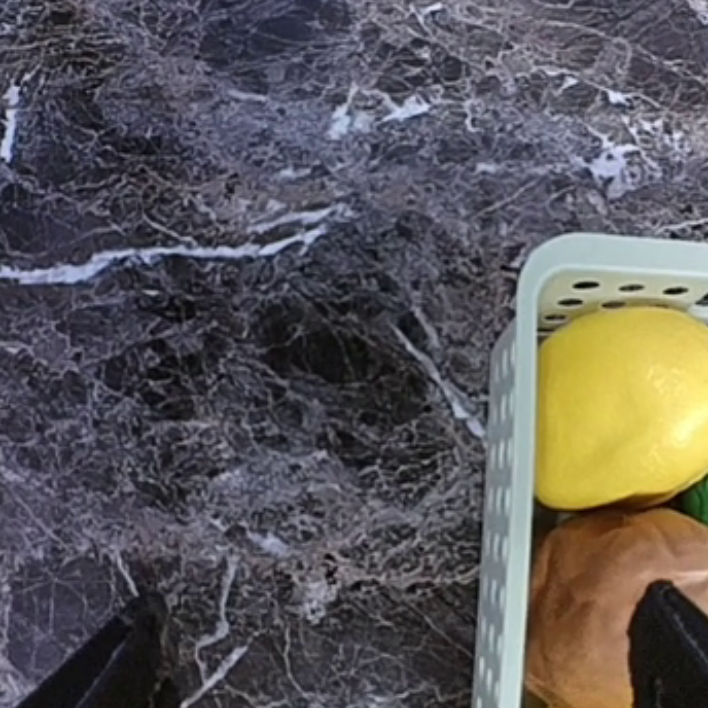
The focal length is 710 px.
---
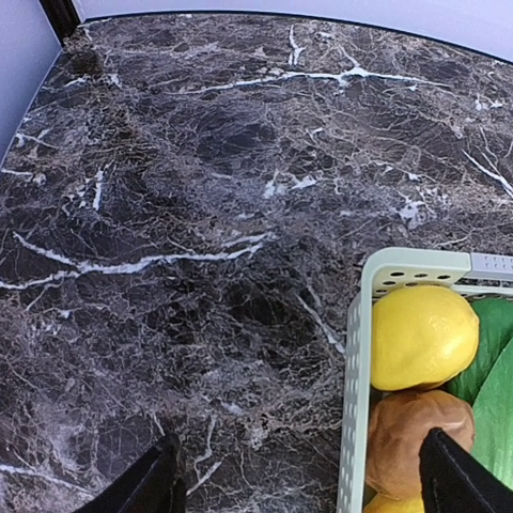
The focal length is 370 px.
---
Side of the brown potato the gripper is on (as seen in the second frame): left
